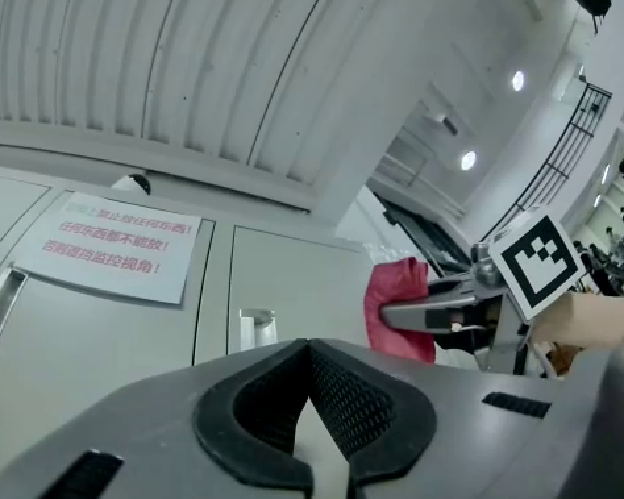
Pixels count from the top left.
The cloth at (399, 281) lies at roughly 0.2 m from the camera.
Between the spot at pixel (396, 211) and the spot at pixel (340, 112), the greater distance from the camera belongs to the spot at pixel (396, 211).
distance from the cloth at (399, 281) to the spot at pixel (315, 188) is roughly 1.3 m
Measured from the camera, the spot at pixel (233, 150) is 1.2 m away.
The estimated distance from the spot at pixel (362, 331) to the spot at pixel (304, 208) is 1.2 m.
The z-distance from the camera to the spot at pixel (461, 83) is 2.5 m.
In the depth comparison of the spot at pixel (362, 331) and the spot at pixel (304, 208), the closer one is the spot at pixel (362, 331).
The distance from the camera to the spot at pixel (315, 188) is 1.4 m.
